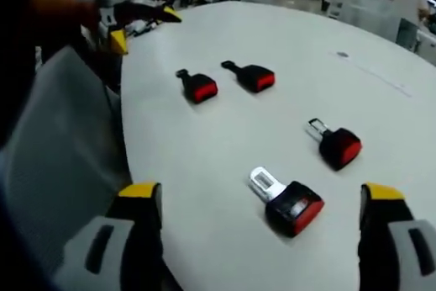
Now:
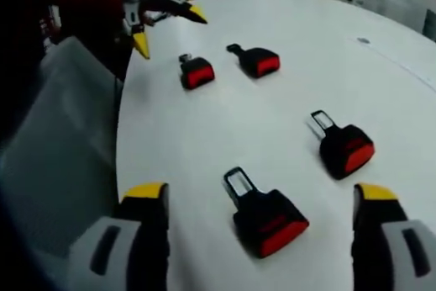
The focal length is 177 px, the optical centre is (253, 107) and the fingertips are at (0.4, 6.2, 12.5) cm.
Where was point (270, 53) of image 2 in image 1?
[265, 70]
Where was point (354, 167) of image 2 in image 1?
[348, 160]
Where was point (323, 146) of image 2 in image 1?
[322, 146]
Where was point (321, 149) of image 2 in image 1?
[320, 148]
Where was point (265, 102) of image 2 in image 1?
[266, 113]
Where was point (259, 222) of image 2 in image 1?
[287, 206]
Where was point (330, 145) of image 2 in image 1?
[327, 145]
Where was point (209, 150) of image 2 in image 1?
[225, 156]
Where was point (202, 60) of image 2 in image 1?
[203, 76]
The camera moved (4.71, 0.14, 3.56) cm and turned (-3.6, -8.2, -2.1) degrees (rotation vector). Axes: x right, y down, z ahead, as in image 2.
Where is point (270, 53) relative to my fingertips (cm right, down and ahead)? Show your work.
Match in image 1: (265, 70)
Lens distortion: small
Without the rotation = (265, 70) rotated by (3.6, 8.2, 2.1) degrees = (293, 58)
Shift in x = 293 - 270 = 23 px
Pixels from centre = 293 - 253 = 40 px
Depth = (focal length * move right - pixels from centre * move ahead) / shift = (177 * 4.71 - 40 * 3.56) / 23 = (833.67 - 142.4) / 23 = 691.27 / 23 = 30.1 cm
Right of the camera: about 2.9 cm
Down from the camera: about -9.5 cm
From the fingertips = (right, down, depth) - fingertips = (2.9, -9.5, 30.1) - (0.4, 6.2, 12.5) = (2.5, -15.7, 17.6) cm
Would the fingertips close on that exact spot? no
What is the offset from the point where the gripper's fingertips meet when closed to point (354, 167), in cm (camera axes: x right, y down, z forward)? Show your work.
Match in image 1: (348, 160)
Lens distortion: large, but it has little effect on this depth
Without the rotation = (348, 160) rotated by (3.6, 8.2, 2.1) degrees = (379, 157)
Shift in x = 379 - 354 = 25 px
Pixels from centre = 379 - 253 = 126 px
Depth = (focal length * move right - pixels from centre * move ahead) / shift = (177 * 4.71 - 126 * 3.56) / 25 = (833.67 - 448.56) / 25 = 385.11 / 25 = 15.4 cm
Right of the camera: about 10.5 cm
Down from the camera: about 6.2 cm
From the fingertips = (right, down, depth) - fingertips = (10.5, 6.2, 15.4) - (0.4, 6.2, 12.5) = (10.1, 0.0, 2.9) cm
Would the fingertips close on that exact spot? no
